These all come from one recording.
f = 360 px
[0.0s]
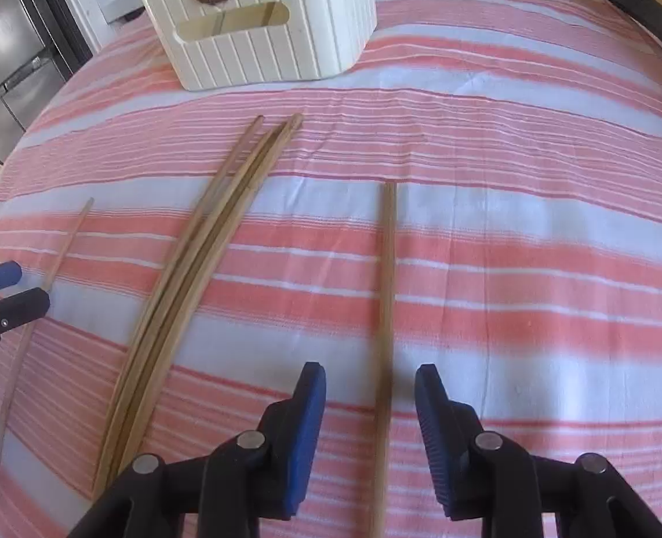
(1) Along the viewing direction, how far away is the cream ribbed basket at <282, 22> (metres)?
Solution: around 0.192 metres
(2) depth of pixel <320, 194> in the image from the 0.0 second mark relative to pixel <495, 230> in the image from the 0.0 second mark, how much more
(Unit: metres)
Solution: around 0.028 metres
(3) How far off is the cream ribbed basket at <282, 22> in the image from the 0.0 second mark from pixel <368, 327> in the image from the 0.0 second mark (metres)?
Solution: around 0.198 metres
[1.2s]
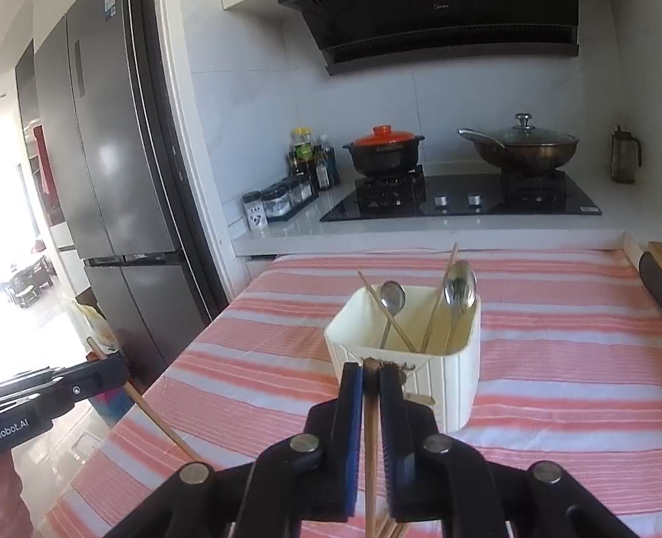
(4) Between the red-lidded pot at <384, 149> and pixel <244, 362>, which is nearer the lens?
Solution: pixel <244, 362>
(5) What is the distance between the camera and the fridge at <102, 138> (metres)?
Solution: around 0.977 metres
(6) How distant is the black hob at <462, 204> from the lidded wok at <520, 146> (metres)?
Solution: around 0.221 metres
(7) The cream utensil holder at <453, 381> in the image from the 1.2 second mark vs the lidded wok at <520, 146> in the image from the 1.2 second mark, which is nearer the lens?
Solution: the cream utensil holder
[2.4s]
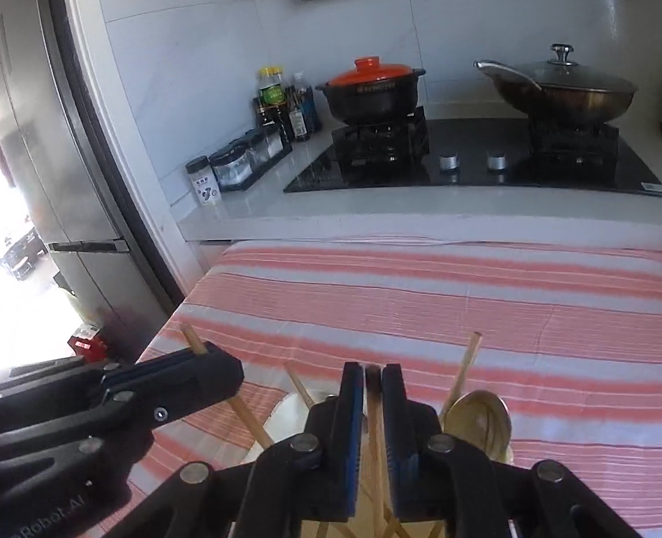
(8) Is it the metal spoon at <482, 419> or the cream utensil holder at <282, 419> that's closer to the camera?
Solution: the metal spoon
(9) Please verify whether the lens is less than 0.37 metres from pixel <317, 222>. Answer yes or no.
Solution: no
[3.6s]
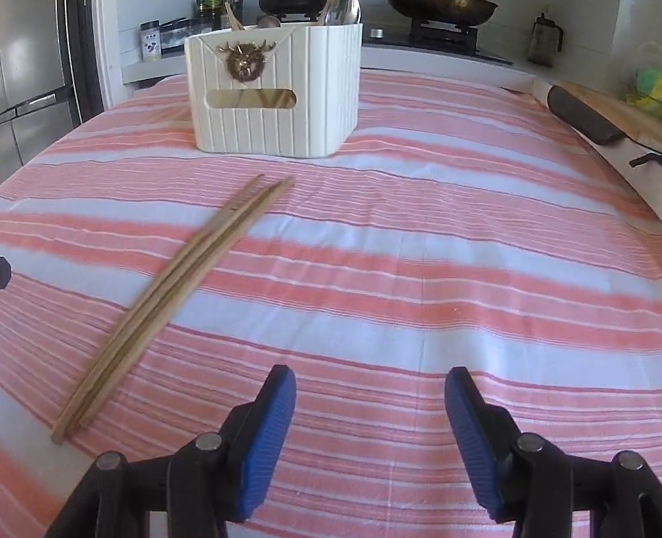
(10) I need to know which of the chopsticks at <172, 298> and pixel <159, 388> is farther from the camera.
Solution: the chopsticks at <172, 298>
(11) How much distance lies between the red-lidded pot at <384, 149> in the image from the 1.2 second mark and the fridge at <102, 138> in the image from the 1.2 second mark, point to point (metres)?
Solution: around 0.941 metres
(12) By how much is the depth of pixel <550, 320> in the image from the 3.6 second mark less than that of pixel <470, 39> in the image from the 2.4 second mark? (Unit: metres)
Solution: 0.592 metres
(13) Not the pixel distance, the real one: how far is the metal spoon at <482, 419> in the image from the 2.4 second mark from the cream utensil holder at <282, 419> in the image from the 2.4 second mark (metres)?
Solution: around 0.138 metres
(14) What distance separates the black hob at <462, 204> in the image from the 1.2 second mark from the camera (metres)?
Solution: around 0.880 metres
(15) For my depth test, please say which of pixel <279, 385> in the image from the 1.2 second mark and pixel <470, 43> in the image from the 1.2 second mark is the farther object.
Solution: pixel <470, 43> in the image from the 1.2 second mark
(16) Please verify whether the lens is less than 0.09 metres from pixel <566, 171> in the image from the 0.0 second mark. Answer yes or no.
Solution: no
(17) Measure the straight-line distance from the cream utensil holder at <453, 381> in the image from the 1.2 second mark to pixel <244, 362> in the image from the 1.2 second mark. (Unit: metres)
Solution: around 0.363 metres
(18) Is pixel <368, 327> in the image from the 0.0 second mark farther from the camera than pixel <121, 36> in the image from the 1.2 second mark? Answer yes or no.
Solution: no
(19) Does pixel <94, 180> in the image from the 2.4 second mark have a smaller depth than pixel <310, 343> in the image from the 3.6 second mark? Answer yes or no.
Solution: no
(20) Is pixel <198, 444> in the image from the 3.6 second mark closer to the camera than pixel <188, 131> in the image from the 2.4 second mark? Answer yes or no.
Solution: yes
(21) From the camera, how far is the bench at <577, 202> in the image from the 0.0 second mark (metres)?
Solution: around 0.146 metres
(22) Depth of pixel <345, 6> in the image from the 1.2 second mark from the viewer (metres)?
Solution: around 0.906 metres
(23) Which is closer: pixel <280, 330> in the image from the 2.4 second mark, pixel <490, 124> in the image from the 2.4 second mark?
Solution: pixel <280, 330> in the image from the 2.4 second mark
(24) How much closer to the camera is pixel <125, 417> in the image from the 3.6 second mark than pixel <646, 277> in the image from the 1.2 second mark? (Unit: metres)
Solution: 0.328 metres
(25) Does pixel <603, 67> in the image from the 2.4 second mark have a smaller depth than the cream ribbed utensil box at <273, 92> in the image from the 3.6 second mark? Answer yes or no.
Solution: no
